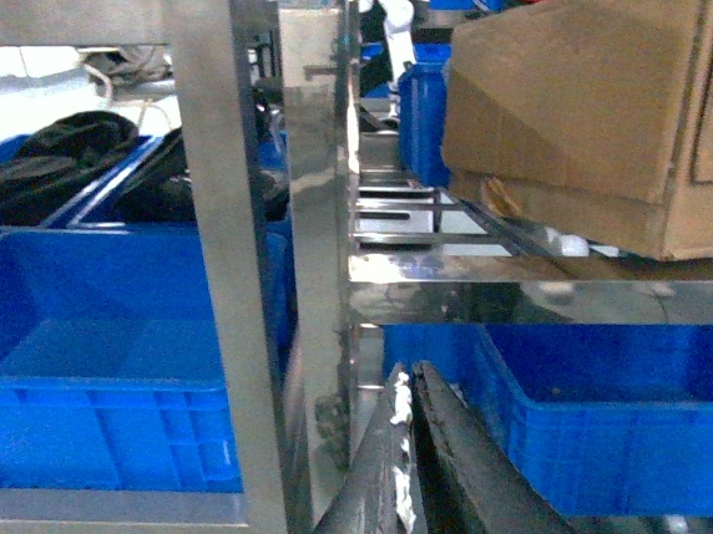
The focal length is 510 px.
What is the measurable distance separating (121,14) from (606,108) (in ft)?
1.06

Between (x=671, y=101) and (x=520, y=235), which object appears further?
(x=520, y=235)

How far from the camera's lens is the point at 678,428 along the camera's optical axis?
0.59 metres

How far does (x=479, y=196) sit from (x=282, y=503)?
0.37 metres

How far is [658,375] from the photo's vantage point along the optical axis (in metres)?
0.90

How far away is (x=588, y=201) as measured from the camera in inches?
15.54

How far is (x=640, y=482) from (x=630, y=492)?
0.060 feet

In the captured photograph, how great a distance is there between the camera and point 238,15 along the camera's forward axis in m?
0.30

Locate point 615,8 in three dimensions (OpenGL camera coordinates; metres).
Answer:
(0.180, 0.181, -0.346)

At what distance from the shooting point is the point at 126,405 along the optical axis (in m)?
0.49

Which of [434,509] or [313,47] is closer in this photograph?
[434,509]

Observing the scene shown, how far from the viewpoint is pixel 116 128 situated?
44.06 inches

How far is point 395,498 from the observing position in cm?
6.6

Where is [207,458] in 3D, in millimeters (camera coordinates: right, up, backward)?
(-154, -200, -525)

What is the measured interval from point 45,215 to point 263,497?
0.74 meters

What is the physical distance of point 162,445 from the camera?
1.695ft

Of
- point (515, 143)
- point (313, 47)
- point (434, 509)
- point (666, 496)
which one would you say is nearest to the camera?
point (434, 509)

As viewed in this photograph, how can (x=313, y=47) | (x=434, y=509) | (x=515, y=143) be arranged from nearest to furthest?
(x=434, y=509), (x=313, y=47), (x=515, y=143)

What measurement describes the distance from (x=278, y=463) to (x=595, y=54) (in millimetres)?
419

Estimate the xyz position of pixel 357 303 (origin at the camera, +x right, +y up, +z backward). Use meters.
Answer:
(0.001, -0.026, -0.357)

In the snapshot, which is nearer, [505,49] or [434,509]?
[434,509]

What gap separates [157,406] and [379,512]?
1.575ft

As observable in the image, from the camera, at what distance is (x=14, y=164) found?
1.07 m
